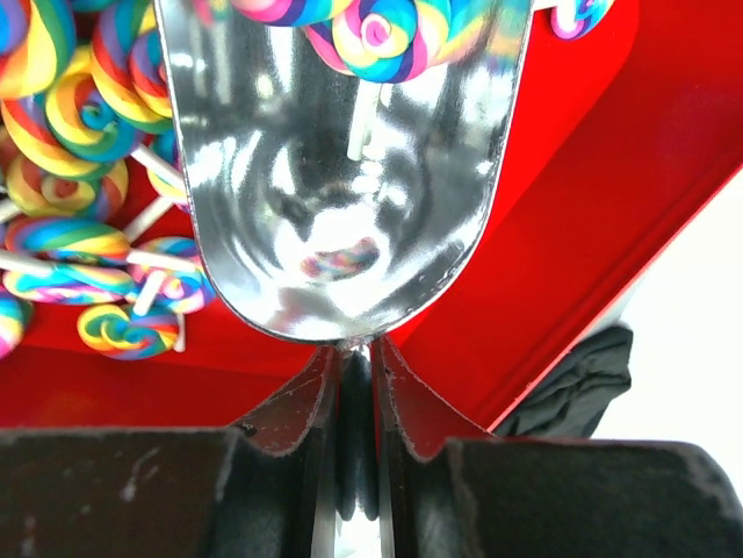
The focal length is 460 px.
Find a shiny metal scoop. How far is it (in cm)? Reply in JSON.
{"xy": [326, 247], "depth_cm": 10.4}
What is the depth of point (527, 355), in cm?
17.1
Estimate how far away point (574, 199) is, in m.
0.176
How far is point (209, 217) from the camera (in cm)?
9.8
